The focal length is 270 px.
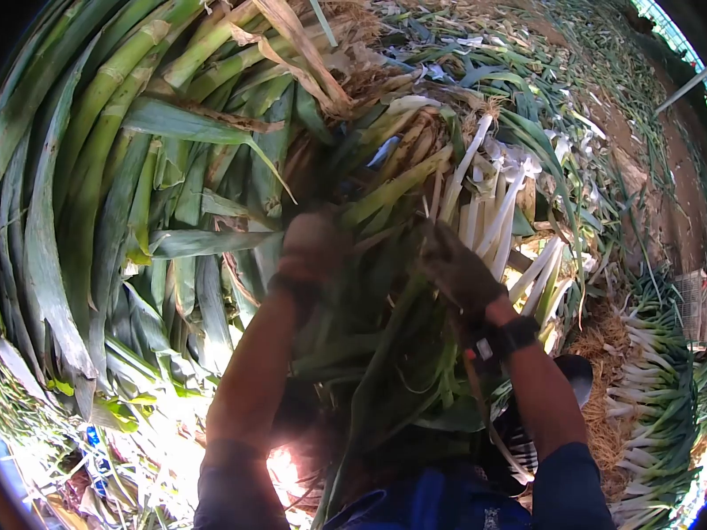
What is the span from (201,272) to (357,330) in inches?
10.53

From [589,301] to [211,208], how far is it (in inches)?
47.93

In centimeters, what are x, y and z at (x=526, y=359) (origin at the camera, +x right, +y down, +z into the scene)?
(20.6, 11.3, 26.1)

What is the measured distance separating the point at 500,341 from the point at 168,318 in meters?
0.421

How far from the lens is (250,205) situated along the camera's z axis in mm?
335

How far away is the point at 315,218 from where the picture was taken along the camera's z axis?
0.362 metres

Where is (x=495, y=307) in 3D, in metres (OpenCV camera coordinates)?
(0.173, 0.052, 0.295)

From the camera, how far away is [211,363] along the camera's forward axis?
41.4cm

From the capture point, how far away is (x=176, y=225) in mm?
263

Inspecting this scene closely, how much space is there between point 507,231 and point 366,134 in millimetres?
341

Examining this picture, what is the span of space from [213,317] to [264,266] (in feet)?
0.350

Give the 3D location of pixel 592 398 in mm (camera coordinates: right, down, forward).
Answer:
(784, 443, 544)

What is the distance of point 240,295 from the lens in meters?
0.369

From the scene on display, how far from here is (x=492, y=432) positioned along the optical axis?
272 millimetres

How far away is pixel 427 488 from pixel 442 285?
0.257m

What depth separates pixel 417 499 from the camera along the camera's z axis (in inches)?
8.21

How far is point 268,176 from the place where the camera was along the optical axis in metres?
0.337

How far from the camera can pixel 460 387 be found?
0.332m
